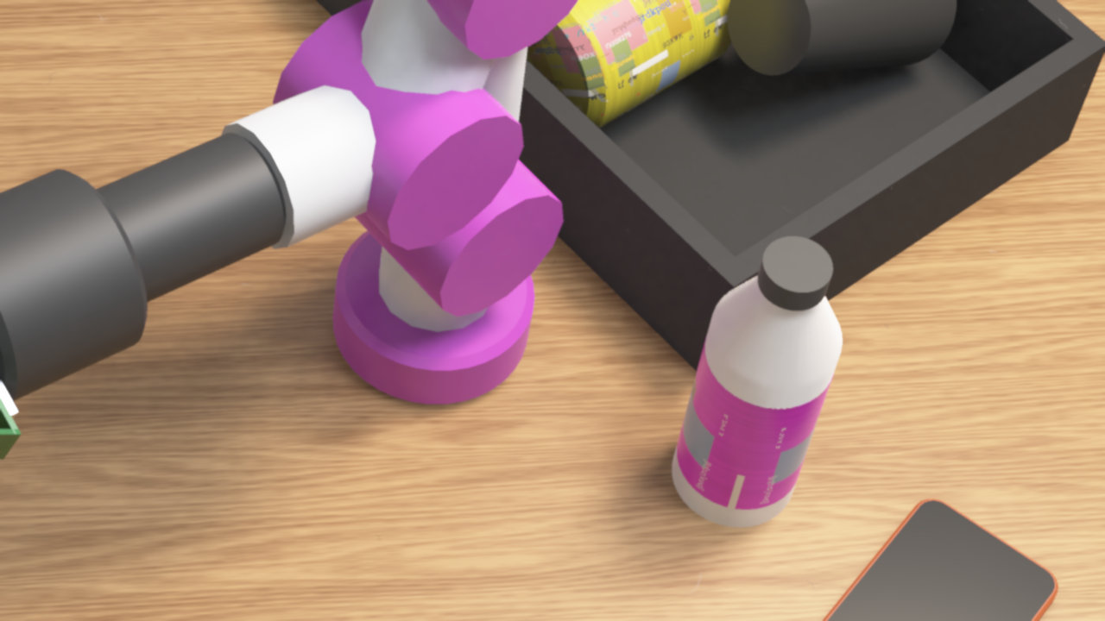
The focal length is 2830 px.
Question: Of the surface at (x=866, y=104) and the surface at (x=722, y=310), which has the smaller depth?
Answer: the surface at (x=722, y=310)

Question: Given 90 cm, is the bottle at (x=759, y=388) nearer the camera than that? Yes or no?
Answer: no

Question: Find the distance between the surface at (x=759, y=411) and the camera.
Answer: 123 cm

